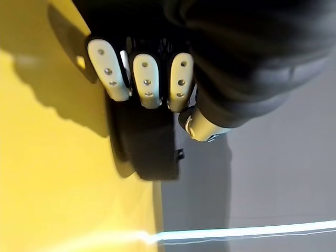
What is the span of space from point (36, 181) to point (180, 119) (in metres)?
0.09

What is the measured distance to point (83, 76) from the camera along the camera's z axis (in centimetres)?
10.3

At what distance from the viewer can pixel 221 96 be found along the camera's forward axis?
0.234 feet

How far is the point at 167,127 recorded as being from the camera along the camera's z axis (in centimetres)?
12.2

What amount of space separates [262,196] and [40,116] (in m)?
0.83

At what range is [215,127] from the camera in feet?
0.30

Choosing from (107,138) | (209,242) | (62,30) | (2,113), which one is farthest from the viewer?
(209,242)

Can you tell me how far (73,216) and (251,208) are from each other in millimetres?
786

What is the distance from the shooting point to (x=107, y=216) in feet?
0.39

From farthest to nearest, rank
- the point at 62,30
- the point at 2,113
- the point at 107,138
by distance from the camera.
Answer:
the point at 107,138, the point at 62,30, the point at 2,113

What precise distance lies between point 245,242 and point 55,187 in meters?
0.85

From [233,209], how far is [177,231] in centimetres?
26.0

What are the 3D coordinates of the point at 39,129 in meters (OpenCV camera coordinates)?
(-0.057, 0.000, 0.069)

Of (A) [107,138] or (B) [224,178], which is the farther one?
(B) [224,178]

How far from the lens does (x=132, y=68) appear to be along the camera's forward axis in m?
0.09

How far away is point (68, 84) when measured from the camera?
8.9 cm

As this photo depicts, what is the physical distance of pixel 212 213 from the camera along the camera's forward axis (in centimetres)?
68.9

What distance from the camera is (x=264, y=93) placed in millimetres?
63

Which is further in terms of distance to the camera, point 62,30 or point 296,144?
point 296,144

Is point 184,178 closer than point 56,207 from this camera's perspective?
No

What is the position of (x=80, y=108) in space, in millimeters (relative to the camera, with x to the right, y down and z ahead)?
(-57, -13, 99)

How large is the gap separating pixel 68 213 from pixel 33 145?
0.136ft

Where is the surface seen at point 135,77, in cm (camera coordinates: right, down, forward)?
(-2.1, -3.0, 9.1)
